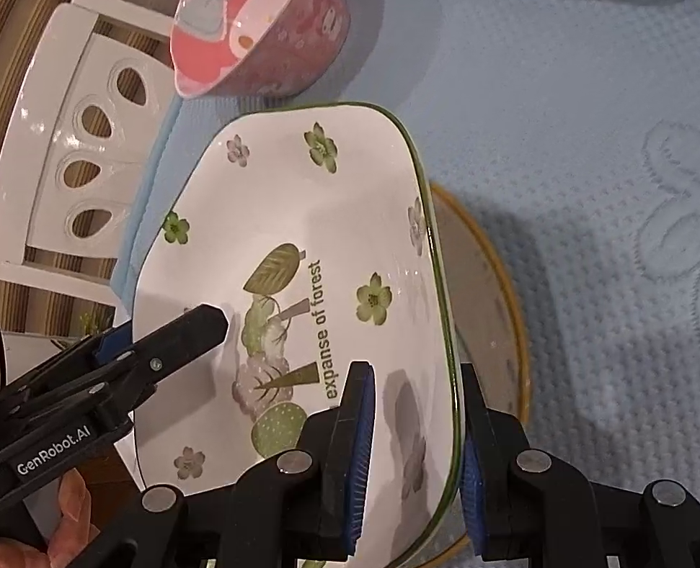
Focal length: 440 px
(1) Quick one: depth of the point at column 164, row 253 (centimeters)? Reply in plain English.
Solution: About 19.8 cm.
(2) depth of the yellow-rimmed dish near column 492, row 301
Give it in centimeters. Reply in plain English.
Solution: It's about 16.1 cm away.
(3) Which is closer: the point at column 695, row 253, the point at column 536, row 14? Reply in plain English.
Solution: The point at column 695, row 253 is closest.
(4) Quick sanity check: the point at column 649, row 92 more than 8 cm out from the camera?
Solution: Yes.
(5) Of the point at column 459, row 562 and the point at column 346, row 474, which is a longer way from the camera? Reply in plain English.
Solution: The more distant is the point at column 459, row 562.
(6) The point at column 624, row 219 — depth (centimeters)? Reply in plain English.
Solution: That's 14.4 cm.
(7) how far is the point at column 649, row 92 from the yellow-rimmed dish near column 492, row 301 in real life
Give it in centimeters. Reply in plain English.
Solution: Somewhere around 11.2 cm.
